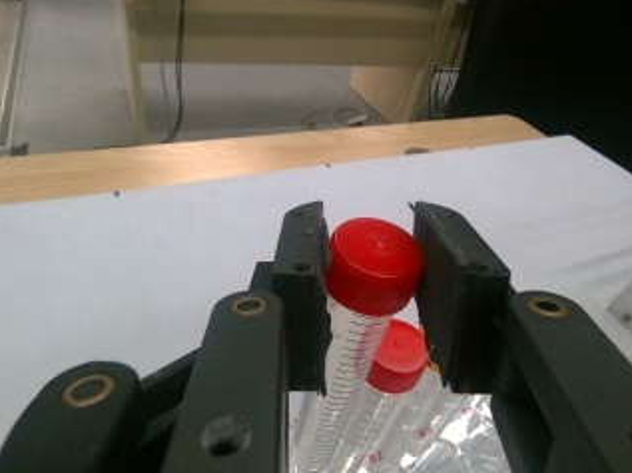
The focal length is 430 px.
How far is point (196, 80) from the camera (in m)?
2.21
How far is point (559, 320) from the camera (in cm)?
6.9
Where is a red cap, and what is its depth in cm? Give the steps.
Location: (373, 274)
Endpoints: (334, 261), (419, 273)
Span in the image = √((419 − 334)² + (273 − 261)²) = 86 px
Physical span ≈ 1.9 cm
Distance from the camera = focal length × physical span / span in the image = 430 × 1.9 / 86 = 9.5 cm
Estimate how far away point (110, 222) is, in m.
0.33
